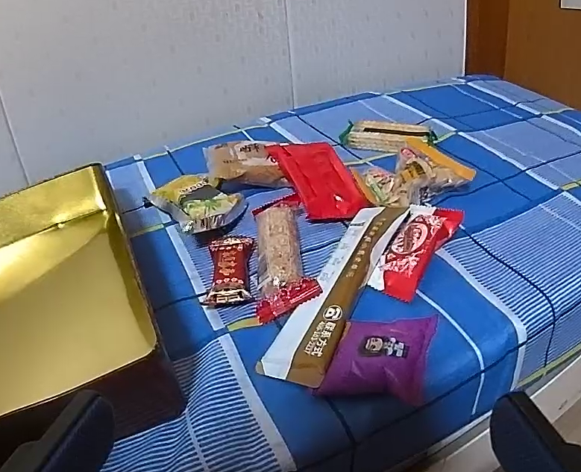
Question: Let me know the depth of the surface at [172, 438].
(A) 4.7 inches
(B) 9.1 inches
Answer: (B)

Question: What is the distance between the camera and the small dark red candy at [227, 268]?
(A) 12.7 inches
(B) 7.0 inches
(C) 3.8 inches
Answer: (A)

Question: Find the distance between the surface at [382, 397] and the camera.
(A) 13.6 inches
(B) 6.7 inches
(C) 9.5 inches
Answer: (C)

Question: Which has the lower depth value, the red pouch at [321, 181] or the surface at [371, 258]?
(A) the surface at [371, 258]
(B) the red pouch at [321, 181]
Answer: (A)

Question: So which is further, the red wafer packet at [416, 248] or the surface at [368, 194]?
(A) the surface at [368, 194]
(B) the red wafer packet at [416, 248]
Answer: (A)

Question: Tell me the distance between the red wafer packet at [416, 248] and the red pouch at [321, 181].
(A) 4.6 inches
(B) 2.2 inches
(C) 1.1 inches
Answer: (A)

